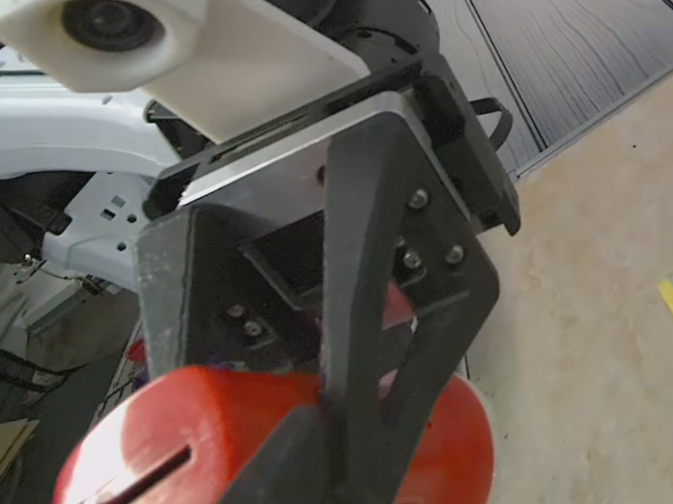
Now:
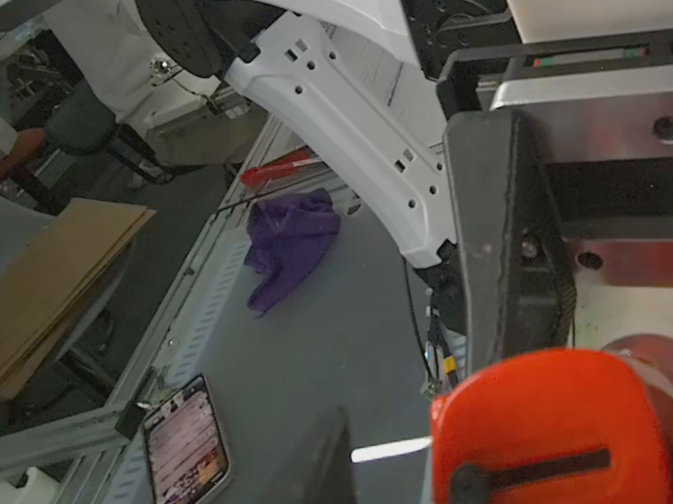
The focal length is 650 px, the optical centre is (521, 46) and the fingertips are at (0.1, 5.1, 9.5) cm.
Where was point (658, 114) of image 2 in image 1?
[315, 166]
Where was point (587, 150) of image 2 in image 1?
[277, 217]
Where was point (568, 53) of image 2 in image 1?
[248, 141]
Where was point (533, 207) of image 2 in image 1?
[226, 285]
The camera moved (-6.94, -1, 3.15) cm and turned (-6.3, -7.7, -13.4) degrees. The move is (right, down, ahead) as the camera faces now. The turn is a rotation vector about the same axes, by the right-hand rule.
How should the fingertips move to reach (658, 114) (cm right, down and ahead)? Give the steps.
In image 1: (315, 166)
Lens distortion: small
With the camera's turn undone = (315, 166) rotated by (6.3, 7.7, 13.4) degrees = (396, 52)
Shift in x = 396 - 658 = -262 px
Pixels from centre = 396 - 521 = -125 px
Depth = (focal length × move right - pixels from centre × move ahead) / shift = (650 × (-6.94) - (-125) × 3.15) / (-262) = (-4511 - (-393.75)) / (-262) = -4117.25 / (-262) = 15.7 cm
Right of the camera = (x - centre x) × depth / focal length = (658 - 521) × 15.7 / 650 = 3.3 cm
Down from the camera = (y - centre y) × depth / focal length = (114 - 46) × 15.7 / 650 = 1.6 cm
From the fingertips = (right, down, depth) - fingertips = (3.3, 1.6, 15.7) - (0.1, 5.1, 9.5) = (3.2, -3.5, 6.2) cm
Would the fingertips close on that exact spot? no
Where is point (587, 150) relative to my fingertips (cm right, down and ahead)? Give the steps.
In image 1: (277, 217)
Lens distortion: small
With the camera's turn undone = (277, 217) rotated by (6.3, 7.7, 13.4) degrees = (353, 90)
Shift in x = 353 - 587 = -234 px
Pixels from centre = 353 - 521 = -168 px
Depth = (focal length × move right - pixels from centre × move ahead) / shift = (650 × (-6.94) - (-168) × 3.15) / (-234) = (-4511 - (-529.2)) / (-234) = -3981.8 / (-234) = 17.0 cm
Right of the camera ≈ 1.7 cm
Down from the camera ≈ 2.5 cm
From the fingertips = (right, down, depth) - fingertips = (1.7, 2.5, 17.0) - (0.1, 5.1, 9.5) = (1.6, -2.6, 7.5) cm
Would the fingertips close on that exact spot? no
